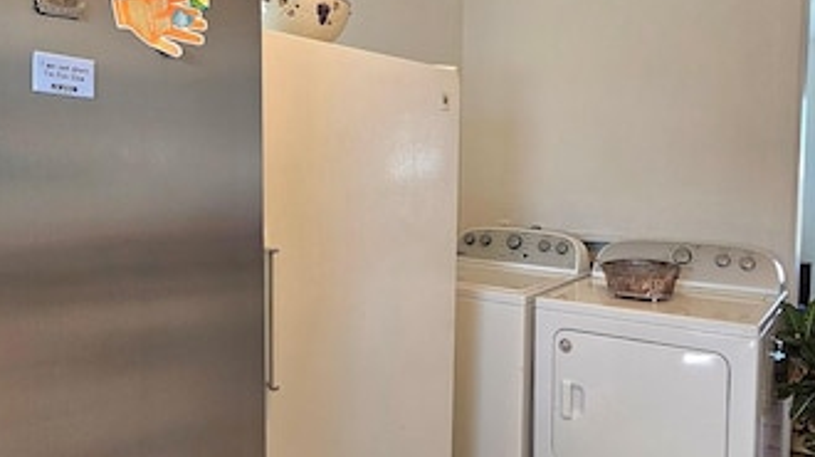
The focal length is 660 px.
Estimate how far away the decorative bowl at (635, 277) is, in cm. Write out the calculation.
Edges: (600, 269), (679, 276)
Physical size ≈ 28.7 cm
Apparent size = √((679 - 600)² + (276 - 269)²) = 79 px
Depth = focal length × physical size / apparent size = 660 × 28.7 / 79 = 239.8 cm
